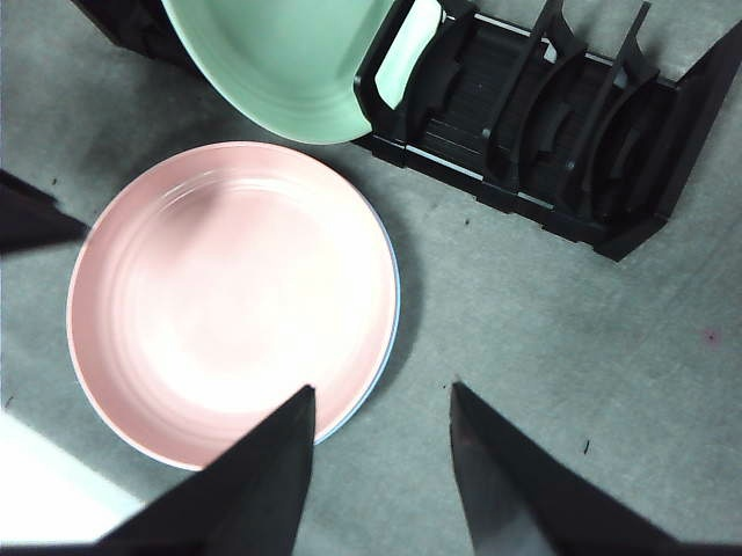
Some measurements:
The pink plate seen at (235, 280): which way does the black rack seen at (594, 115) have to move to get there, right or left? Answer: left
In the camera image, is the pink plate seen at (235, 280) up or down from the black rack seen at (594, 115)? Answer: down
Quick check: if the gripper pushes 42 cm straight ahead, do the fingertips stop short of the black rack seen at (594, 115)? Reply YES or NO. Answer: NO
